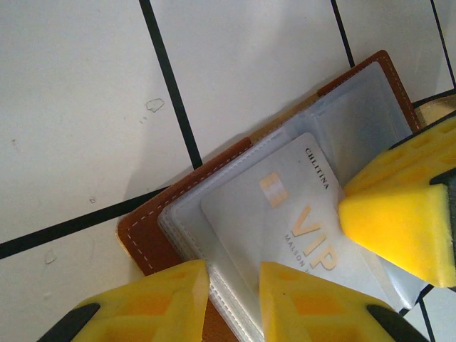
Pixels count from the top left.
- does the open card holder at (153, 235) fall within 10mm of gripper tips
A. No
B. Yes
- A. No
